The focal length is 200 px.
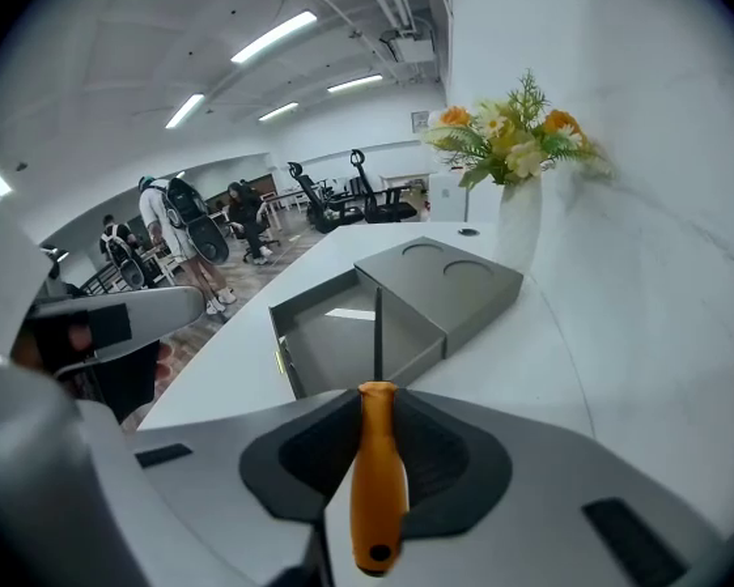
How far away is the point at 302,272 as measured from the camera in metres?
0.50

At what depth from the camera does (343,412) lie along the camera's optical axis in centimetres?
8.6

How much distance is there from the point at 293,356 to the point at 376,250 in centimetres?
35.3

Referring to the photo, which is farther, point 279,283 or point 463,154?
point 279,283

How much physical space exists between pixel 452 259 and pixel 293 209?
19.892 ft

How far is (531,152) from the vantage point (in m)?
0.15

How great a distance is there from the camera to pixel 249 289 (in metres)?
2.17

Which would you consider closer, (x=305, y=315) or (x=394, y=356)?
(x=394, y=356)

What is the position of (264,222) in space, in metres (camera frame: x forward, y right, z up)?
(2.783, -1.571, 1.078)

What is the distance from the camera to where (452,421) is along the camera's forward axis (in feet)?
0.21

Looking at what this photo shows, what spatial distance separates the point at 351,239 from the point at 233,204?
2.94 metres

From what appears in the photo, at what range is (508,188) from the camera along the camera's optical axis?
0.732 ft

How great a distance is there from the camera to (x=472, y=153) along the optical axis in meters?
0.21

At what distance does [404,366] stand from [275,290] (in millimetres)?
367

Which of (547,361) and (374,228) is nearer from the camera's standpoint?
(547,361)

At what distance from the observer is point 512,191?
22.0 centimetres

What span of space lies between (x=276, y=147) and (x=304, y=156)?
36.46 inches

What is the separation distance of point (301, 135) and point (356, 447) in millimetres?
6368

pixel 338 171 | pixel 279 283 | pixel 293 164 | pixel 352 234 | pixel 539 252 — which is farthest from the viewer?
pixel 338 171

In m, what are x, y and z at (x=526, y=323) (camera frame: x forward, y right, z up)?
(0.240, 0.235, -0.045)

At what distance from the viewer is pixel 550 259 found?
25.2 centimetres

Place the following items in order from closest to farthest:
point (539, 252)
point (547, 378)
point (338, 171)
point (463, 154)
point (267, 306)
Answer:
point (547, 378) < point (463, 154) < point (539, 252) < point (267, 306) < point (338, 171)

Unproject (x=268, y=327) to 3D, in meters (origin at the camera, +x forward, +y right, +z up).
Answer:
(0.343, -0.180, -0.062)
